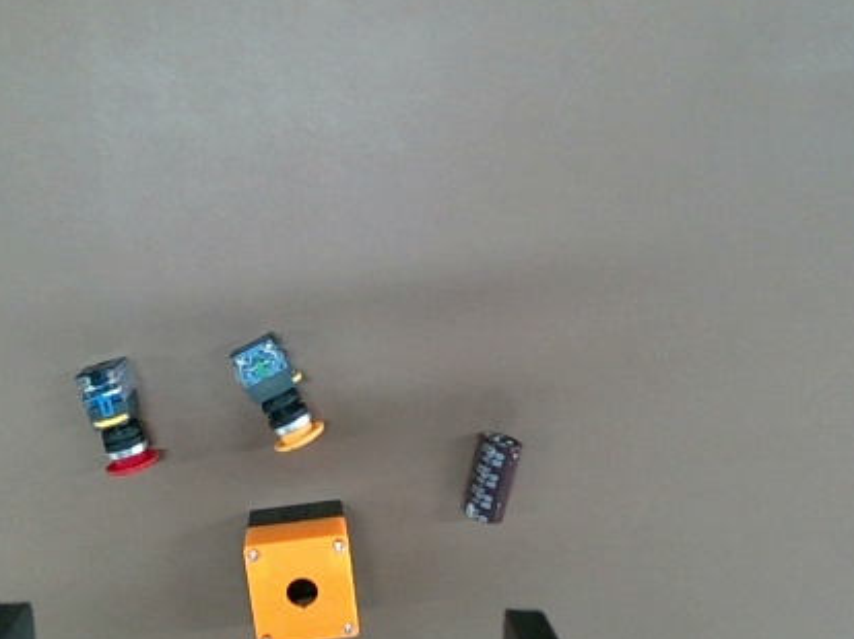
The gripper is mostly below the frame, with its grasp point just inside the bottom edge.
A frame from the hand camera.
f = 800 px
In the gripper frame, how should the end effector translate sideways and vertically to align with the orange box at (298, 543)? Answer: left 0.7 centimetres and down 12.3 centimetres
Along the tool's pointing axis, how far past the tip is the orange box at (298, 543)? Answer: 36.9 centimetres
